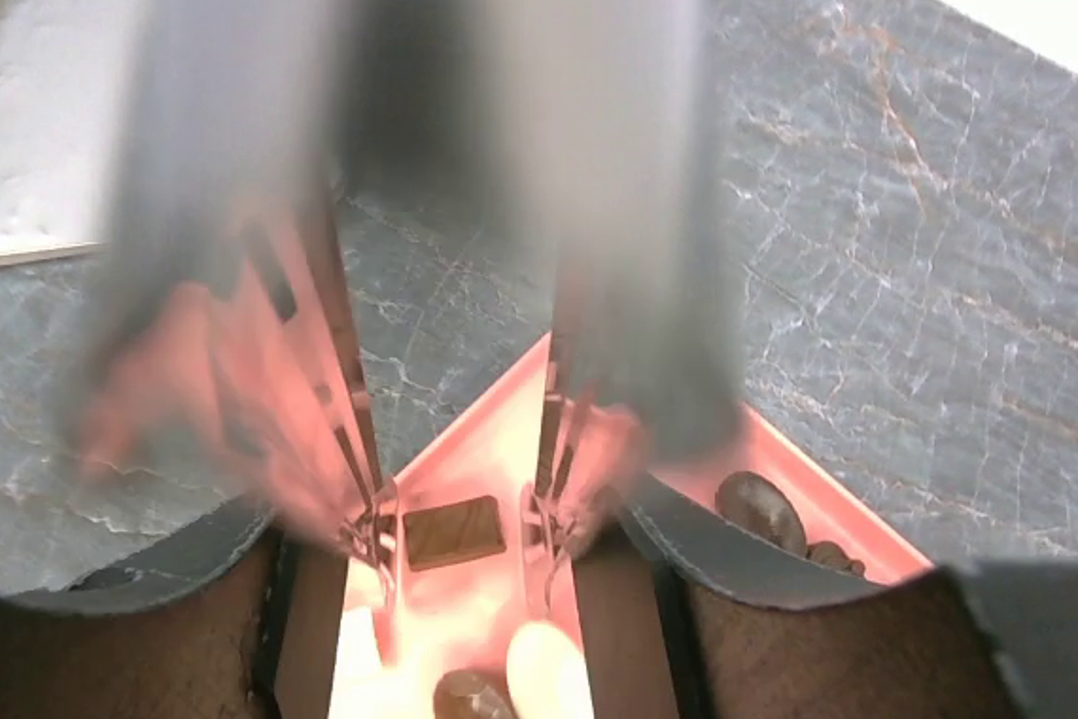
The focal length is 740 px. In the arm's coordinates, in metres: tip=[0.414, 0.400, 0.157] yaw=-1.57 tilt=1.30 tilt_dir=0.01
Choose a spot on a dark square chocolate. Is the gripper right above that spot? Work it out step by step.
Dark square chocolate: at (451, 528)
Spot straight below the gripper: (466, 540)
Offset right in the picture: about -0.005 m
Offset up in the picture: about 0.004 m
Picture right, in the arm's axes = (cos(yaw), sin(yaw)) = (cos(-1.57), sin(-1.57)) = (0.001, -1.000)
Picture up, in the arm's axes = (-sin(yaw), cos(yaw)) = (1.000, 0.001)
Move = offset right * picture right + offset up * picture up = -0.005 * (0.001, -1.000) + 0.004 * (1.000, 0.001) = (0.004, 0.005) m
New position = tip + move = (0.414, 0.400) + (0.004, 0.005) = (0.418, 0.405) m
Distance to move = sqrt(0.004^2 + 0.005^2) = 0.006 m
Lined up (within 0.02 m)? 0.006 < 0.02, so yes
